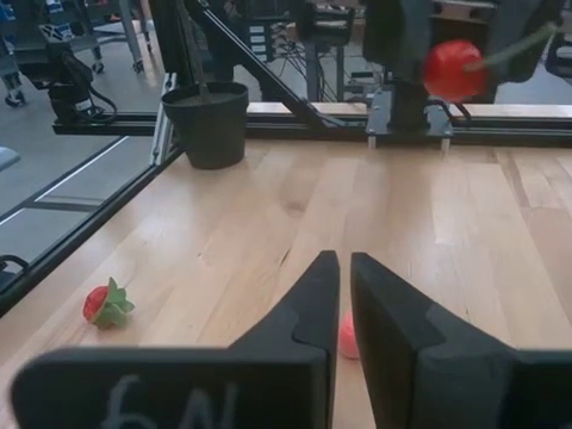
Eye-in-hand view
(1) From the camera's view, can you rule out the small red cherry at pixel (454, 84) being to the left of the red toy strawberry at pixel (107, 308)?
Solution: yes
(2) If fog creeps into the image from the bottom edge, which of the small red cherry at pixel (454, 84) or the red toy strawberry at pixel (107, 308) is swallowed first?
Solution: the red toy strawberry
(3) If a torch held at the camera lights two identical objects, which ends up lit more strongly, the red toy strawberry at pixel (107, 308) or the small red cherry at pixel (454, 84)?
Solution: the small red cherry
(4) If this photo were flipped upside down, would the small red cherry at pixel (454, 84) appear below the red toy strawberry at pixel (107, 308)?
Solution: yes
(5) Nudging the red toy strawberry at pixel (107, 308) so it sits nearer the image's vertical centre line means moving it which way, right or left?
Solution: right
